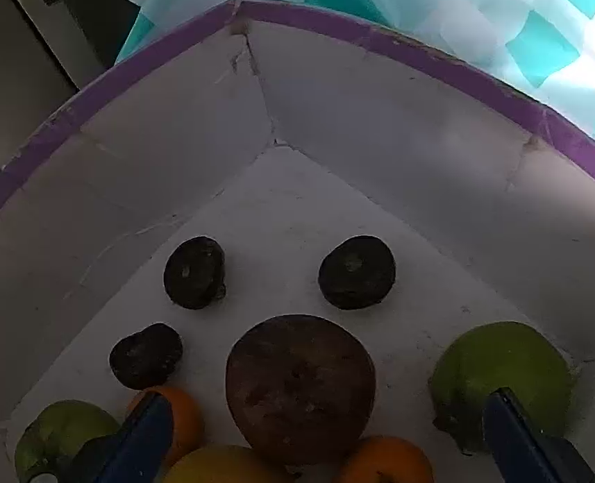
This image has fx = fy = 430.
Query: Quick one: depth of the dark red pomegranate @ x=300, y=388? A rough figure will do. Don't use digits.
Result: sixteen centimetres
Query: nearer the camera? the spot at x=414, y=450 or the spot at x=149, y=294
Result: the spot at x=414, y=450
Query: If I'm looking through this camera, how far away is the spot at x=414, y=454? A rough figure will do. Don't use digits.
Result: sixteen centimetres
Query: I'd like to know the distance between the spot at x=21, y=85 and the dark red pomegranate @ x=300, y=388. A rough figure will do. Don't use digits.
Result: fifty-nine centimetres
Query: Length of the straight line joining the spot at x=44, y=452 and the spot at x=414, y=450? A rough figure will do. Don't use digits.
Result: seventeen centimetres
